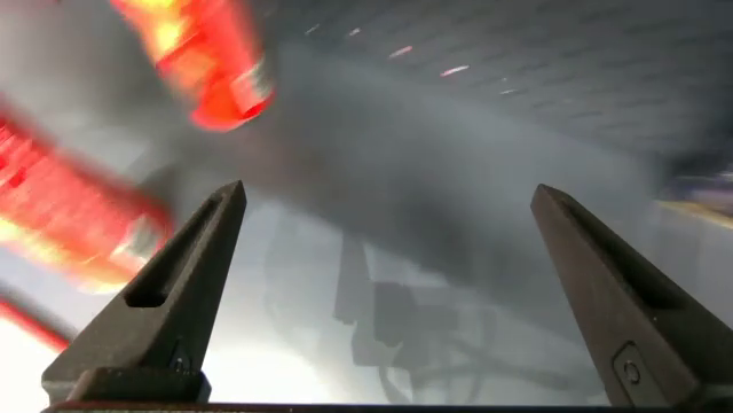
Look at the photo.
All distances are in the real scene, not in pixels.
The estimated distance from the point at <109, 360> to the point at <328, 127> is 273 millimeters.
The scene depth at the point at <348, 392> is 227 millimeters.
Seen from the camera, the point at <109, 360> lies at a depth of 64 millimeters.
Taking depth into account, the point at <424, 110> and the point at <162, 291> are 281 millimeters apart.
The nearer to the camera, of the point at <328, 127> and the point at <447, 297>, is the point at <447, 297>.
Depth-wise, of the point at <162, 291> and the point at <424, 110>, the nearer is the point at <162, 291>.
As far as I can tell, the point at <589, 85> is 245 millimeters from the camera.
